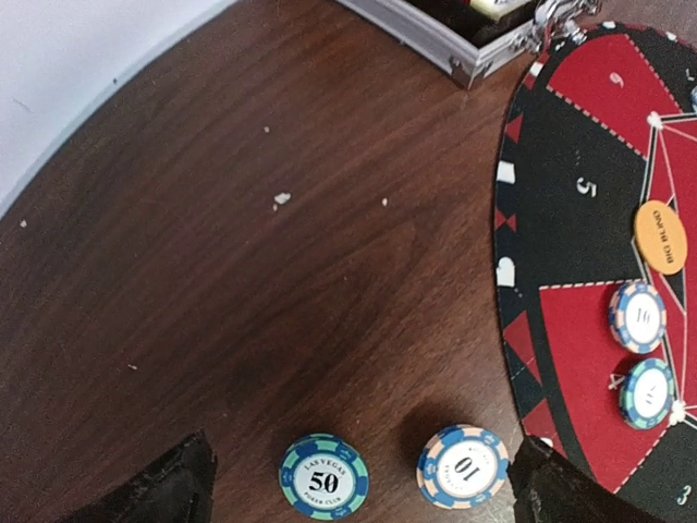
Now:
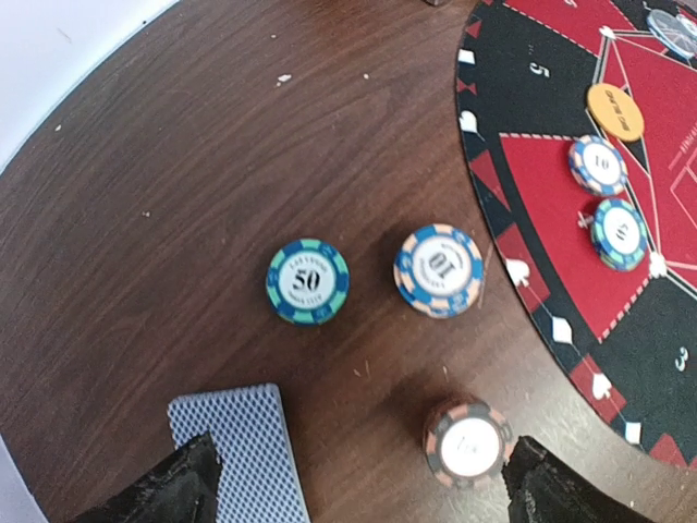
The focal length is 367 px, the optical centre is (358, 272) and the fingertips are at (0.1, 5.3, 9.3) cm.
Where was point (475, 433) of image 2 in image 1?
out of view
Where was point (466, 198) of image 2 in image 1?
[496, 373]
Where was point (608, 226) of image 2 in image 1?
[638, 393]
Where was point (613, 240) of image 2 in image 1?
[641, 406]
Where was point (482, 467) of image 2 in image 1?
out of view
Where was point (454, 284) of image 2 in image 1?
[478, 486]
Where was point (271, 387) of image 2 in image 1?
out of view
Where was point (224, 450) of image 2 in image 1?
out of view
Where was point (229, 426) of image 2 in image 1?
out of view
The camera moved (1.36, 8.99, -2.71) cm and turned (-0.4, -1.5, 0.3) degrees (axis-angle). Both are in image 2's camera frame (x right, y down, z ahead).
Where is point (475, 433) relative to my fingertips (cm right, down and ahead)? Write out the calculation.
In image 1: out of view, so can't triangulate
Depth by eye: about 14.4 cm
Right of the camera: about 5.1 cm
Down from the camera: about 7.0 cm
From the fingertips = (right, down, depth) - fingertips = (5.1, 7.0, 14.4) - (0.1, 5.3, 9.3) = (5.0, 1.7, 5.1) cm
Between the fingers? no
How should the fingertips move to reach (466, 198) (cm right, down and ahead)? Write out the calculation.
In image 1: (496, 373)
Lens distortion: small
With the camera's turn undone = (496, 373) rotated by (0.4, 1.5, -0.3) degrees = (507, 371)
Parallax in y = 371 - 198 = 173 px
Pixels from centre = 371 - 272 = 99 px
Depth = (focal length * move down - pixels from centre * move ahead) / parallax = (367 * 8.99 - 99 * (-2.71)) / 173 = (3299.33 - (-268.29)) / 173 = 3567.62 / 173 = 20.6 cm
Right of the camera: about 6.3 cm
Down from the camera: about -4.3 cm
From the fingertips = (right, down, depth) - fingertips = (6.3, -4.3, 20.6) - (0.1, 5.3, 9.3) = (6.2, -9.6, 11.3) cm
Between the fingers? no
